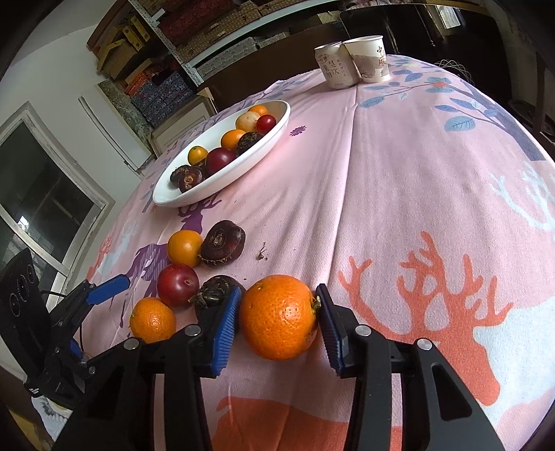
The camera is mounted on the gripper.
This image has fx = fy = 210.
Estimate how far from the lens the point at <349, 193> is. A rough figure will do.
~0.16m
camera to the point at <240, 160> distance pls
A rough figure will do.
~0.21m
From this vantage point, how far off is the point at <204, 200>? A rough figure will do.
~0.27m
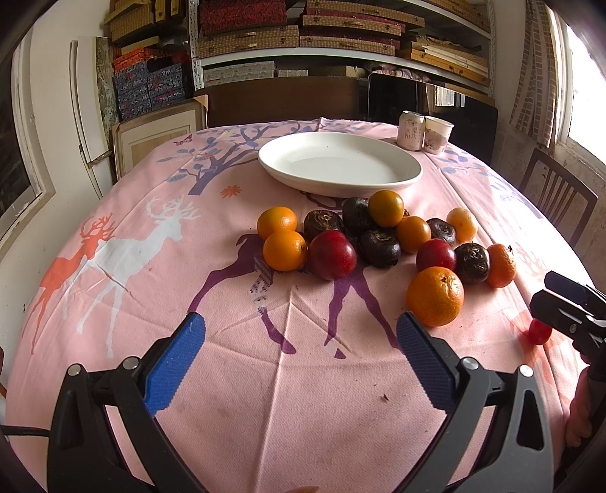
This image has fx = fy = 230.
Estimate how far from the lens the point at <236, 313> is. A rough figure will do.
~0.17m
camera to the point at <196, 271> distance pls
A rough figure will do.
~0.21m
From this vantage point, how far off is the point at <164, 187>? A rough figure will do.
~0.34m
